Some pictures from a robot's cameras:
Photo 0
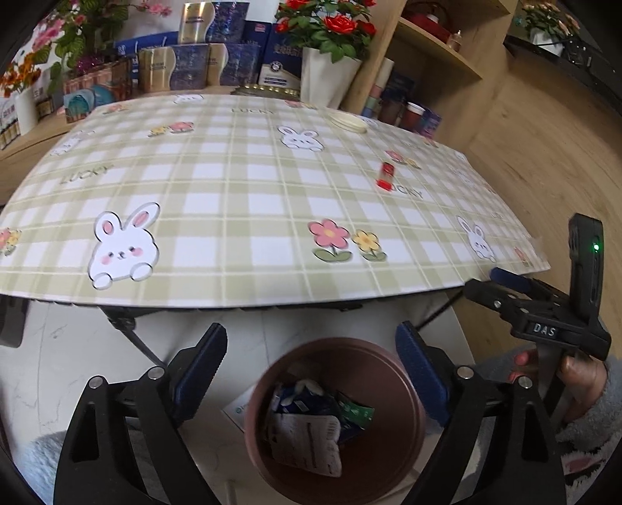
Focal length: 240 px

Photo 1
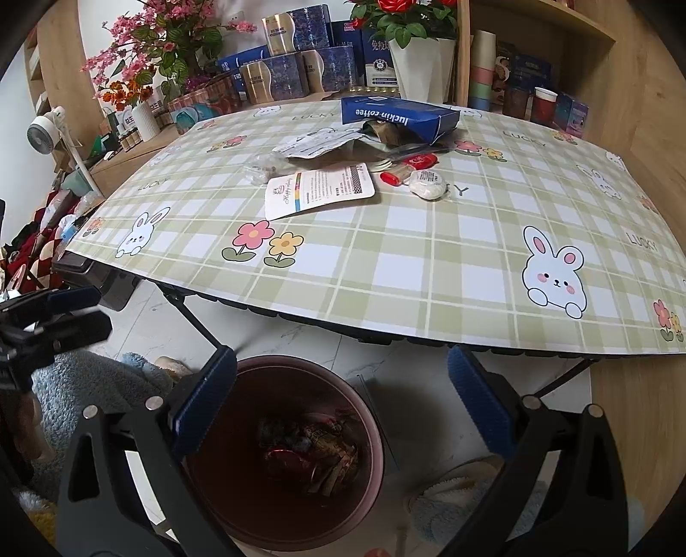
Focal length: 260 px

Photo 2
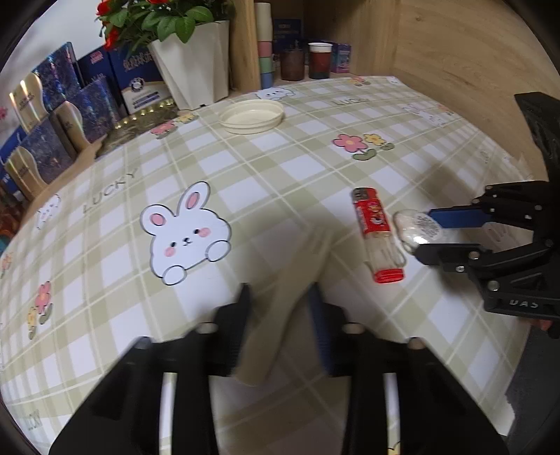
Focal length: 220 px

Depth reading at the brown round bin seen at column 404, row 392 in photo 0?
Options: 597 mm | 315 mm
315 mm
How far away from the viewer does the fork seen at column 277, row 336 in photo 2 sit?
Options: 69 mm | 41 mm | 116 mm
116 mm
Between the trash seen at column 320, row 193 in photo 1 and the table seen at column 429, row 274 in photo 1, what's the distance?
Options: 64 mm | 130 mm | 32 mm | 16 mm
130 mm
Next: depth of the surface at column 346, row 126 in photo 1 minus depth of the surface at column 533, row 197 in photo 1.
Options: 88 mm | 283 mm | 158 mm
158 mm
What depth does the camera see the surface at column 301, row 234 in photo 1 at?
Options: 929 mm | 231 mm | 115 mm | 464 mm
231 mm
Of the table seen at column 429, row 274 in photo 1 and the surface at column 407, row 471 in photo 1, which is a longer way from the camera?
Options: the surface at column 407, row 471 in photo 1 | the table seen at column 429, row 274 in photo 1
the surface at column 407, row 471 in photo 1
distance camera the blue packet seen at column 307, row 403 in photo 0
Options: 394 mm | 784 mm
394 mm
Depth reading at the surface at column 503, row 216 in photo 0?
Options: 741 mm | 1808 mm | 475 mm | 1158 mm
475 mm
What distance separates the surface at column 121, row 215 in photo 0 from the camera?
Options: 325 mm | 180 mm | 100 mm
180 mm
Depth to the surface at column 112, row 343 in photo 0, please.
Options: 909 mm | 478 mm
478 mm
